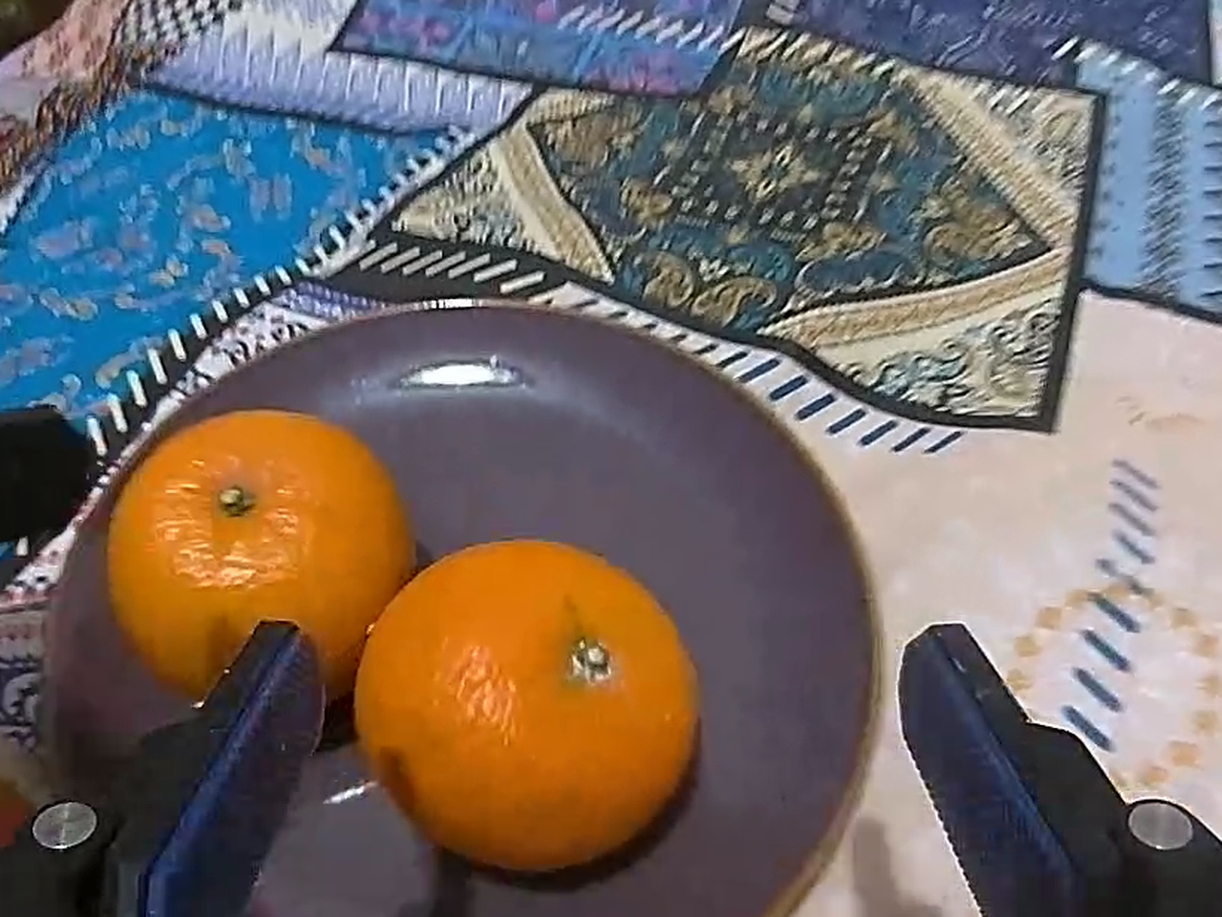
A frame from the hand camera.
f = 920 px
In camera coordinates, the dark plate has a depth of 24.7 centimeters.
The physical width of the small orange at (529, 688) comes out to 6.3 centimeters.
